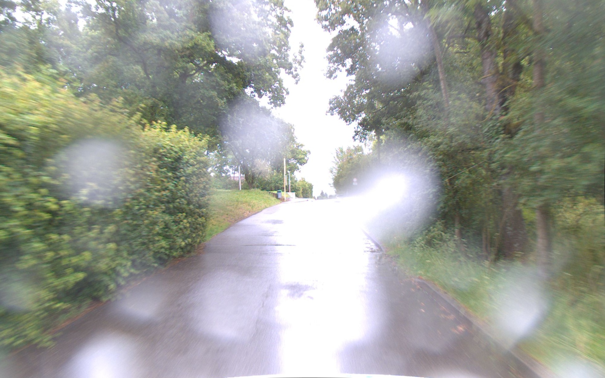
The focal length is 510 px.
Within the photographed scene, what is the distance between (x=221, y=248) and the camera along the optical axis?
12.4m

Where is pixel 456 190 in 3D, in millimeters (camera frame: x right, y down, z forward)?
(2969, 87, 10134)

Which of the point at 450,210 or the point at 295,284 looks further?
the point at 450,210

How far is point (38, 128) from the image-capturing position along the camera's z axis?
468 cm

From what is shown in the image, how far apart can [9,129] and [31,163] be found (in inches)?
13.2

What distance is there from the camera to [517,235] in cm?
939

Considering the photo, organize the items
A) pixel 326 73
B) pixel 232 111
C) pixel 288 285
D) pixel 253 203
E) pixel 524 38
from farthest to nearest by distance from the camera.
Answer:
pixel 253 203 → pixel 232 111 → pixel 326 73 → pixel 288 285 → pixel 524 38

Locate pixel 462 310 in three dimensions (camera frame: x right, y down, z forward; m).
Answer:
(1.88, 1.44, 6.16)

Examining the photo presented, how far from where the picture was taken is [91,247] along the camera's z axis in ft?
18.7

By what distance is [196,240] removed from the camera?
1197 cm

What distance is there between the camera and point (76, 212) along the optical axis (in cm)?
554

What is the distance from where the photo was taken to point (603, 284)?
22.2 ft

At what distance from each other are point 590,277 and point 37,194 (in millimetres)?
6950

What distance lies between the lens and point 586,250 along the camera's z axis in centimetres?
742

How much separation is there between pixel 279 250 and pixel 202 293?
4948mm

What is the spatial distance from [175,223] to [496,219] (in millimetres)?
6071

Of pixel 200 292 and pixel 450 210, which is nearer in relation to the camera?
pixel 200 292

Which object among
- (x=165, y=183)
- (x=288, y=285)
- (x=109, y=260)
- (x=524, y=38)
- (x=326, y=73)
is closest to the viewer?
(x=109, y=260)

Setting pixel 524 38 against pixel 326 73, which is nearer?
pixel 524 38

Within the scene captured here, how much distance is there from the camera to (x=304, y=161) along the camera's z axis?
6165 cm

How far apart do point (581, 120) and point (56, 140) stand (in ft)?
18.7

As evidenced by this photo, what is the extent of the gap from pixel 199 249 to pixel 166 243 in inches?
171

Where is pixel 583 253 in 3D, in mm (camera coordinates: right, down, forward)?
(3780, 886, 6976)
